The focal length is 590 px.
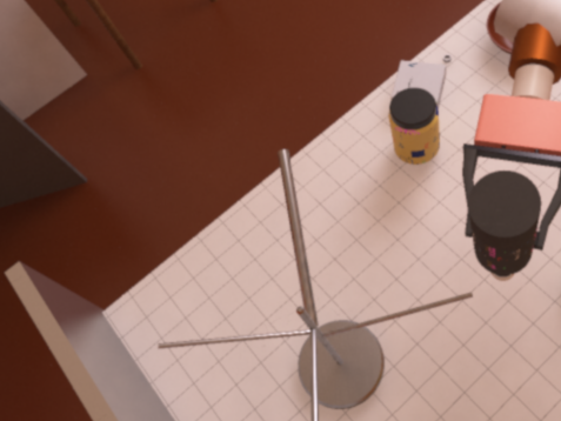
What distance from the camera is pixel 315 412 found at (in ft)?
1.750

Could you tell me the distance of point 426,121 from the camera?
0.779 metres

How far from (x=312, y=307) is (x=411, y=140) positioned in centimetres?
31.5

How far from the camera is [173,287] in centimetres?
88.3

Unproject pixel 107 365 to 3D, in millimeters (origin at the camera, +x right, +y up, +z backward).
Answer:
(-201, -182, -733)

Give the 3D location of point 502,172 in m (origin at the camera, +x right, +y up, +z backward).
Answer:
(0.189, 0.033, -0.487)

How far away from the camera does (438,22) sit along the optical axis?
6.344 feet

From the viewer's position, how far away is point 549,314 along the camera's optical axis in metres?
0.721

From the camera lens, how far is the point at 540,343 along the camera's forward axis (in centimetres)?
70.9

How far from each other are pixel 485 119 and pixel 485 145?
2.8cm

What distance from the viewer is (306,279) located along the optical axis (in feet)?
2.030

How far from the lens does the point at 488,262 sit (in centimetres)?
56.3

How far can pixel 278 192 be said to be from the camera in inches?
35.84

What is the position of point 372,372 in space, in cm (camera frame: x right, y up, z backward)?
(11.5, -20.3, -73.7)
